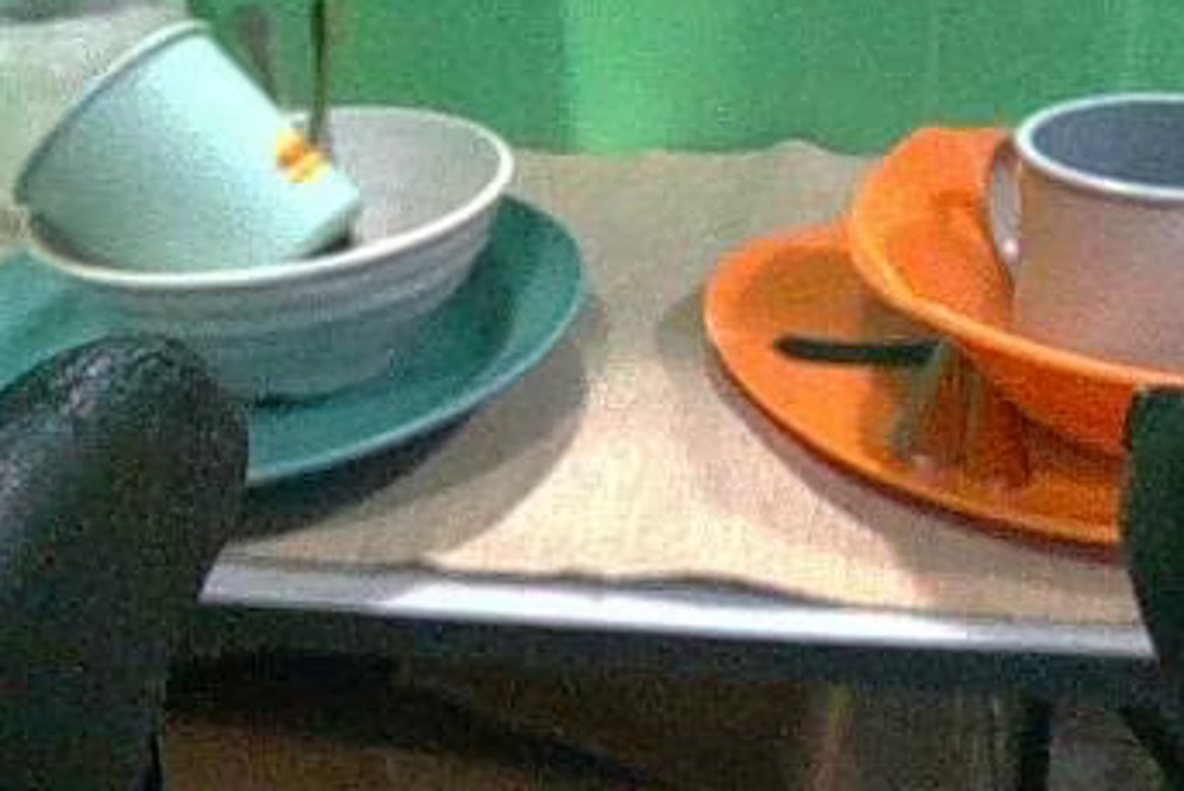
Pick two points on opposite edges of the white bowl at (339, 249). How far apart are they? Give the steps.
Real span: about 11.8 cm
Edges: (127, 328), (506, 187)
Apparent span = sqrt((506 - 127)^2 + (328 - 187)^2) = 404 px
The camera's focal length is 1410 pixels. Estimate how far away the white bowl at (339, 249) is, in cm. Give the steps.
Depth = focal length * real span / apparent span = 1410 * 11.8 / 404 = 41.2 cm
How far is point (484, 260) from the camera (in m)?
0.487
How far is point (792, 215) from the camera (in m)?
0.561
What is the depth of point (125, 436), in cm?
8.3
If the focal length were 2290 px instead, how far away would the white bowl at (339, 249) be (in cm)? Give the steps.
Depth = focal length * real span / apparent span = 2290 * 11.8 / 404 = 66.9 cm
